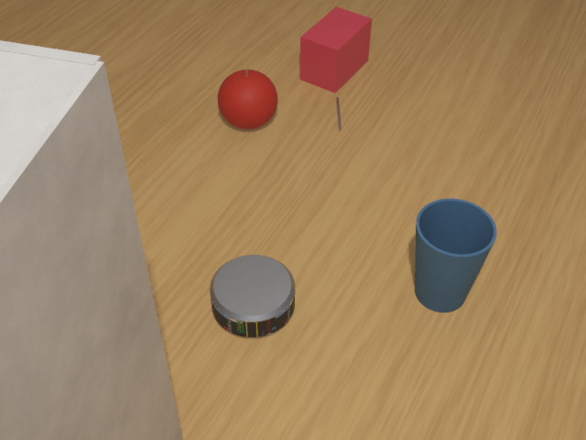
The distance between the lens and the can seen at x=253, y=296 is 72 cm.
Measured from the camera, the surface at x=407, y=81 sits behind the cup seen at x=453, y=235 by 28 cm.
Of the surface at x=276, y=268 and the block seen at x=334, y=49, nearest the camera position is the surface at x=276, y=268.
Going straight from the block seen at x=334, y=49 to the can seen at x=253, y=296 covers 39 cm.
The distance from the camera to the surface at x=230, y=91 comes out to 91 cm.
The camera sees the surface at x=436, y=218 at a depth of 74 cm.
